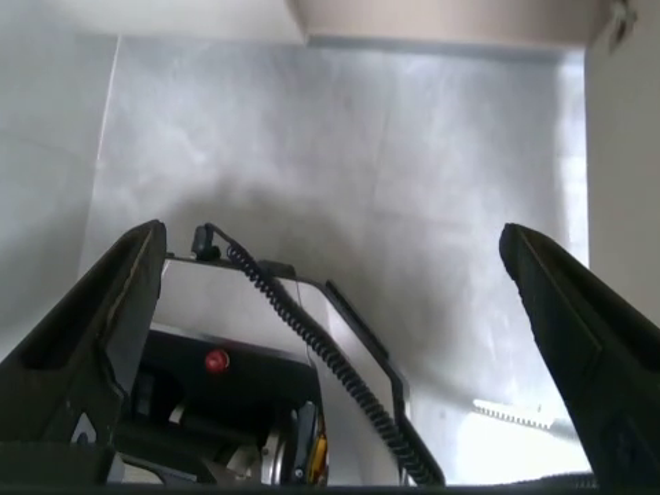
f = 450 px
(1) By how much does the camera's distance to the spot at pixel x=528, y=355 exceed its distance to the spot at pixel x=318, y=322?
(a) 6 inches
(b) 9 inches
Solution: (a)
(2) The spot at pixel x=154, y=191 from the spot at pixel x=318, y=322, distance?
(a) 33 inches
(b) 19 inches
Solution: (b)
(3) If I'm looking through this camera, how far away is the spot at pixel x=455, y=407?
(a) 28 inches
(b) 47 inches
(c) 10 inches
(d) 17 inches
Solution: (a)
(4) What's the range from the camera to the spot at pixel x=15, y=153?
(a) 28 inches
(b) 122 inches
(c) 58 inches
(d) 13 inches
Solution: (a)
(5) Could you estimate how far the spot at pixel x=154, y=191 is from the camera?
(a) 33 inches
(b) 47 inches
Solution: (a)
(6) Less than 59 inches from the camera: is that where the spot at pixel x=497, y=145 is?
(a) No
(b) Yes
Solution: (b)
